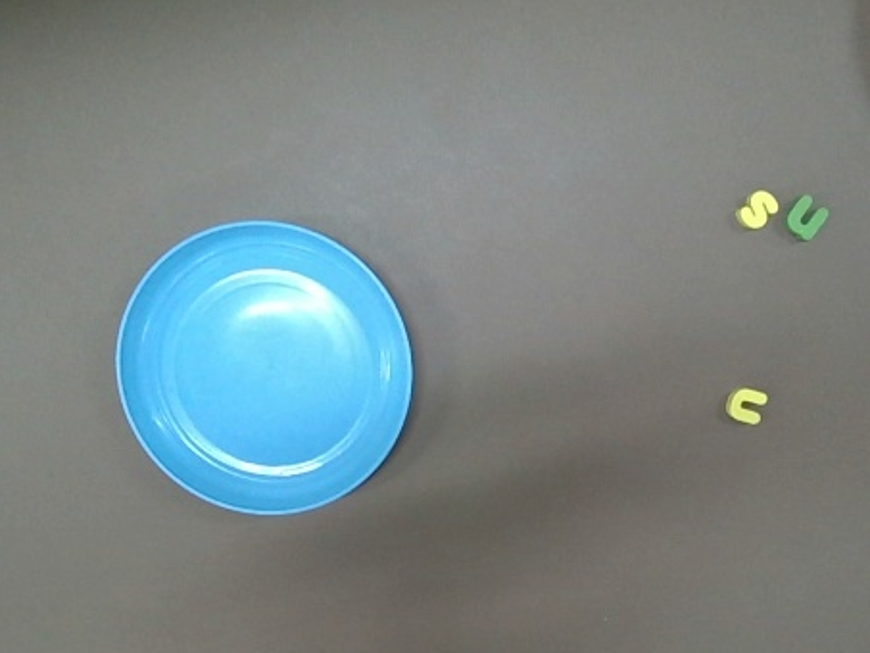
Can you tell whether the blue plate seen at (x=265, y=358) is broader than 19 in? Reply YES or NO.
NO

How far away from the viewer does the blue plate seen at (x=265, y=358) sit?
51.4 cm

